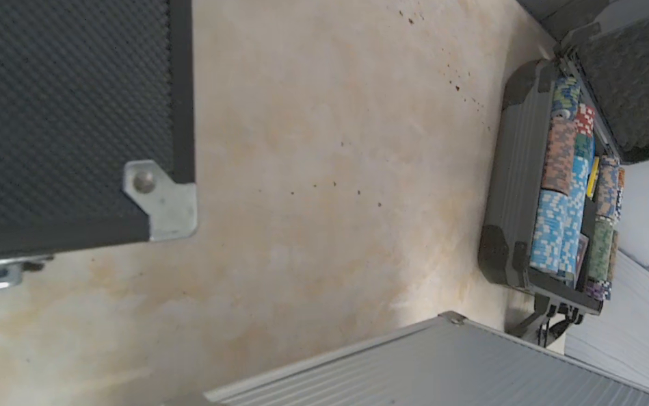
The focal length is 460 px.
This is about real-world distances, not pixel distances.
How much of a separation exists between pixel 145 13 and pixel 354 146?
0.584 feet

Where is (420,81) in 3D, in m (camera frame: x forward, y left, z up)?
(0.344, -0.075, 0.087)

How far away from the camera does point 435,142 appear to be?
0.37 meters

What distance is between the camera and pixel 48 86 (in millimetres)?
117

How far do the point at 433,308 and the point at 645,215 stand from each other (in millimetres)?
472

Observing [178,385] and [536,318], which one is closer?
[178,385]

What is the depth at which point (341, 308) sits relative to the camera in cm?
30.0

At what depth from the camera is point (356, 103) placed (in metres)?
0.29

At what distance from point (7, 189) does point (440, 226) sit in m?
0.32

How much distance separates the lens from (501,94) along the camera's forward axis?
1.491 ft

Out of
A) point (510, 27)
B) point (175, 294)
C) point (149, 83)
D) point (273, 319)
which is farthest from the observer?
point (510, 27)

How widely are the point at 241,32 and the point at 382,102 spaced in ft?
0.39

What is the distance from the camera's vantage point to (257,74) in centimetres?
23.5

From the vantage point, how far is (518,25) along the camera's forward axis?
0.47 m

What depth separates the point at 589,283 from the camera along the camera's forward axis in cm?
53.2

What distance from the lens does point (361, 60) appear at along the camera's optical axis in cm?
29.3

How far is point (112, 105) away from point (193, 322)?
121 mm

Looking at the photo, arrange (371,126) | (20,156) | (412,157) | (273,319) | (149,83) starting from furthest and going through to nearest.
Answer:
(412,157)
(371,126)
(273,319)
(149,83)
(20,156)

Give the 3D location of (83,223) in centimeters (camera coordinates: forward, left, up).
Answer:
(12.6, 6.1, -0.5)

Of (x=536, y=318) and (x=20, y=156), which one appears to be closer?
(x=20, y=156)

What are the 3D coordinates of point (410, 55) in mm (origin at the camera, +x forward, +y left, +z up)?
(332, -65, 102)

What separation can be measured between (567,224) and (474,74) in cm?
16.1

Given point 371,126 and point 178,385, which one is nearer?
point 178,385
